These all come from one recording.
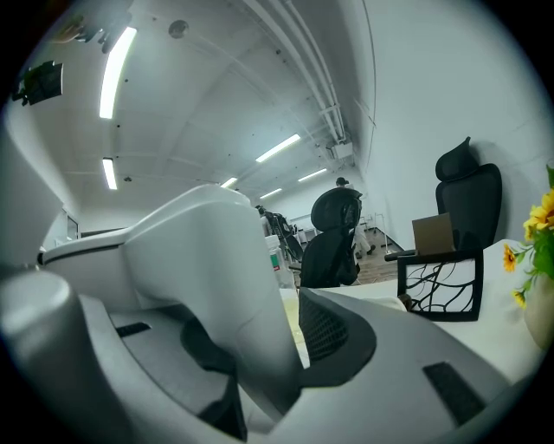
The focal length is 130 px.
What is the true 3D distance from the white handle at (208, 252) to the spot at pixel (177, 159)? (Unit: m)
4.64 m.
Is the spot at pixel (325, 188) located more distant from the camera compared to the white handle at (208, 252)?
Yes.
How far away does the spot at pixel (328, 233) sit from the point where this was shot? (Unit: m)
0.47 m.
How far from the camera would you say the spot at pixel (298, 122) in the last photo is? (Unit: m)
3.01 m.
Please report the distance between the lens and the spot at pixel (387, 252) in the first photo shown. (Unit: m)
2.09 m.
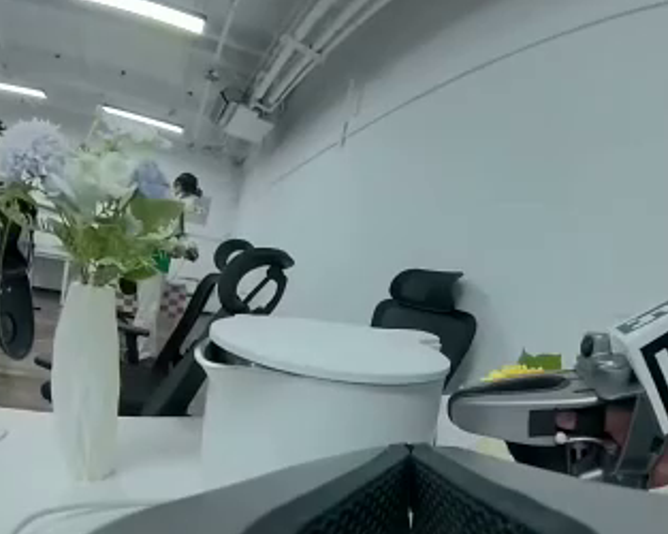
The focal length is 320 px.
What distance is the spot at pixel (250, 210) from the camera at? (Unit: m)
5.02 m.
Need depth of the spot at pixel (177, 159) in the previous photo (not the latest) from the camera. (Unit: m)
3.09 m.
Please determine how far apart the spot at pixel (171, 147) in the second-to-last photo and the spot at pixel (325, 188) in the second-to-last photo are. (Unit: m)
5.52 m.
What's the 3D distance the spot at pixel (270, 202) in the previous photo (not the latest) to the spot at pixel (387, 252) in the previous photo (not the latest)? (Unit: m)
4.78 m.
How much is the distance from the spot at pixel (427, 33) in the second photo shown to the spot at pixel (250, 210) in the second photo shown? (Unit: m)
3.77 m.
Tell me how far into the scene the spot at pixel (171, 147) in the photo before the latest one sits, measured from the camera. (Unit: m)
2.61 m.
